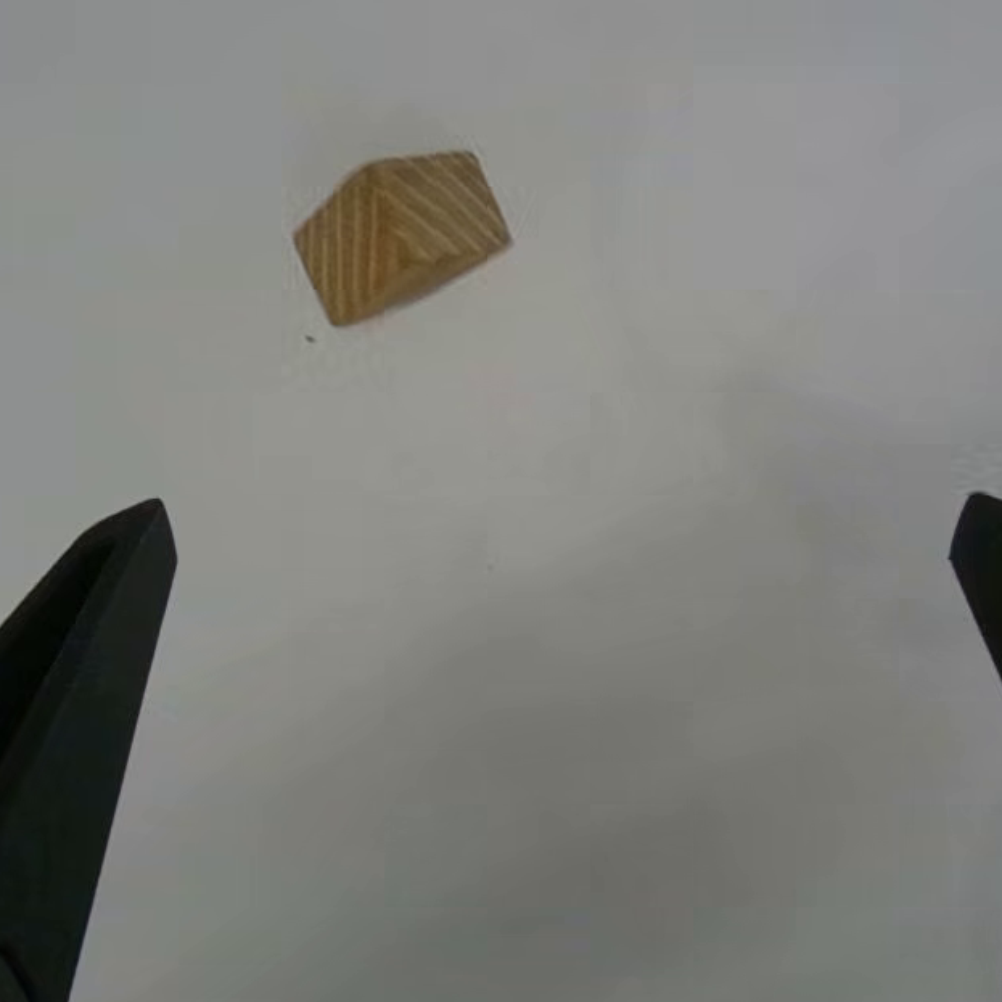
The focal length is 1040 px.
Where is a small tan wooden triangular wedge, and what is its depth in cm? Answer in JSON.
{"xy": [404, 227], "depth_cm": 22.6}
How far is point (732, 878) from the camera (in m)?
0.256
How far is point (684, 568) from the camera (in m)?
0.251
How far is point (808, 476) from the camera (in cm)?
24.8
